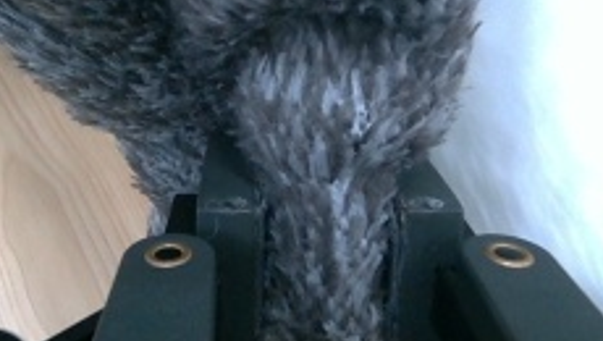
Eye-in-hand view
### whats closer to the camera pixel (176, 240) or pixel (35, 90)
pixel (176, 240)

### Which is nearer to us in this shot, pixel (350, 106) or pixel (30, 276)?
pixel (350, 106)

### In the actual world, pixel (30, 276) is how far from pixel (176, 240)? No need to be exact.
6 inches

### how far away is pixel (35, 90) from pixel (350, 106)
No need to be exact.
7 inches

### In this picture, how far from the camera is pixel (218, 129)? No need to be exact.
4 inches

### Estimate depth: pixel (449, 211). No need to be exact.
3 inches

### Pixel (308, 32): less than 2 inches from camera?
no

